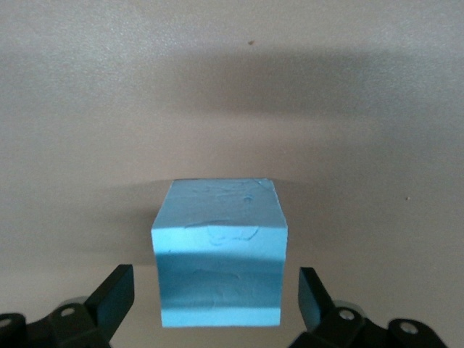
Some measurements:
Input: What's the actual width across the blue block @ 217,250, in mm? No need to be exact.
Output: Approximately 56 mm.
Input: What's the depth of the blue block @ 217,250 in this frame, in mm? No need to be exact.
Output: Approximately 120 mm.
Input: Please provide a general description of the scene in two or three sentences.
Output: A light blue block with some surface marks rests on a plain, greyish-beige surface. Two black gripper fingers reach in from the lower left and lower right, on either side of the block. Soft shadows fall across the surface and the lower part of the block's front face.
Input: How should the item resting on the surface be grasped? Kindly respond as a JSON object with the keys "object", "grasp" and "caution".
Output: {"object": "blue block", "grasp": "close the fingers evenly on its left and right sides", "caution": "use moderate force and keep the block centred between the fingers"}
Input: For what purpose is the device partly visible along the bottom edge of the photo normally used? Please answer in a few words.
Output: Grasping and holding objects
